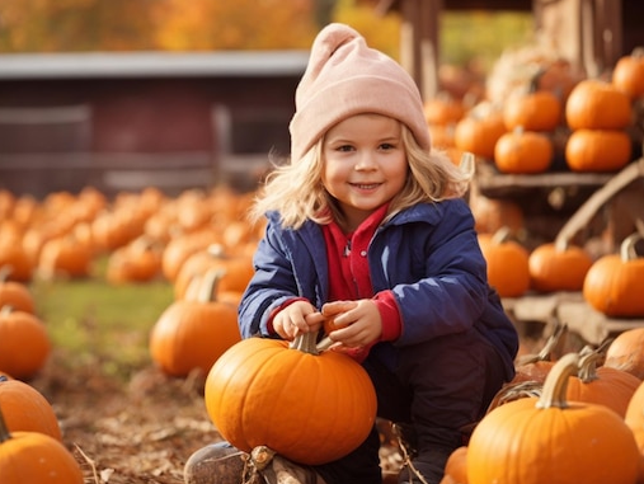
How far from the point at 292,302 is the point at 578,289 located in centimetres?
310

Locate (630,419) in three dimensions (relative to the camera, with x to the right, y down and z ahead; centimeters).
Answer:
(82, 47, 280)

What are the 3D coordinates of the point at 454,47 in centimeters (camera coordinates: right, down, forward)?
(516, -760, 4145)

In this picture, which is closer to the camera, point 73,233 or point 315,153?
point 315,153

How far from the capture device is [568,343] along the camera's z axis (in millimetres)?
5186

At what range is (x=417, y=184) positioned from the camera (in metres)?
3.35

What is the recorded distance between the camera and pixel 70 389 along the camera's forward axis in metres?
5.43

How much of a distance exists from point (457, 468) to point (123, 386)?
3.08 meters

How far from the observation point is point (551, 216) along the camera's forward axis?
27.3 ft

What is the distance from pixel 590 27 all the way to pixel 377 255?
546 centimetres

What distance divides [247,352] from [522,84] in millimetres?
4898

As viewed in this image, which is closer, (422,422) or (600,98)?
(422,422)

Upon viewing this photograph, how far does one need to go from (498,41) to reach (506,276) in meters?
32.5

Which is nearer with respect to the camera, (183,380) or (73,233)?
(183,380)

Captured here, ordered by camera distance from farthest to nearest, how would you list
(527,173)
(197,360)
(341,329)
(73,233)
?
(73,233) → (527,173) → (197,360) → (341,329)

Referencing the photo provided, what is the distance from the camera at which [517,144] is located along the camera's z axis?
6409 mm

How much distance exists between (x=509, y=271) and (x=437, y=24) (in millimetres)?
4353

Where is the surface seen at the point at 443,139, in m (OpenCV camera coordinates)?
(0.95, -0.80, 8.24)

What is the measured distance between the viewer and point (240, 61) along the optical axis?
71.2 feet

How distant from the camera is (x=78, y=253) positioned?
10.6 m

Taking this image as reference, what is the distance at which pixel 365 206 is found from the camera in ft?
10.8

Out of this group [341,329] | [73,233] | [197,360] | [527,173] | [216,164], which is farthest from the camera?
[216,164]

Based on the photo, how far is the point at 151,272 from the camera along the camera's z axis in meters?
10.1
